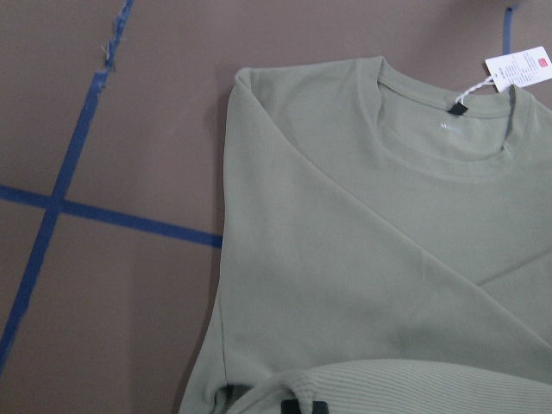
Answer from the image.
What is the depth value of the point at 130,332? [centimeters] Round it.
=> Roughly 29 cm.
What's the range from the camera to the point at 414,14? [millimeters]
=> That's 434 mm.
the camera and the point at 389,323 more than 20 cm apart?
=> Yes
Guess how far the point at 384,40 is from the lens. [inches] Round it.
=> Roughly 16 in from the viewpoint.
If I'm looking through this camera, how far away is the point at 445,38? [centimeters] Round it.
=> 44 cm, roughly.
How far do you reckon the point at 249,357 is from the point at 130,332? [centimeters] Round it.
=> They're about 9 cm apart.
